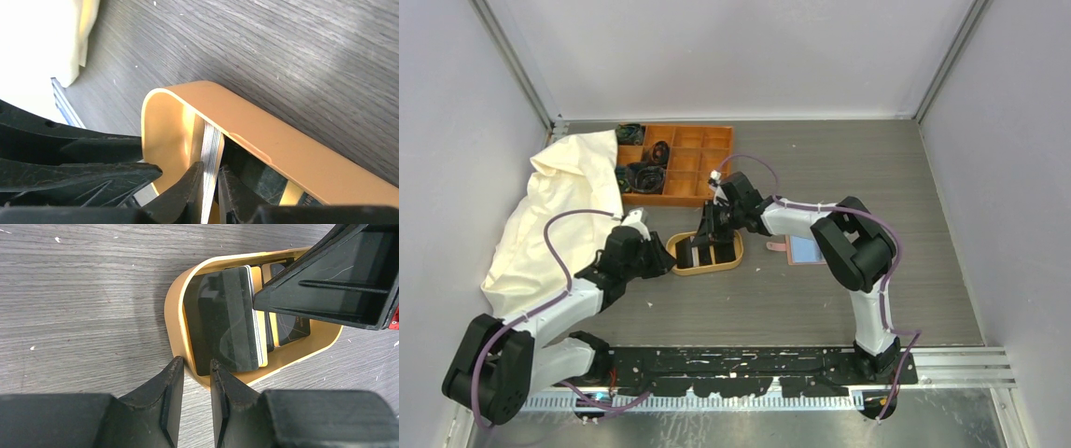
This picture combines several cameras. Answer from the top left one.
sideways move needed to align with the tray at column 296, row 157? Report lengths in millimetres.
right by 39

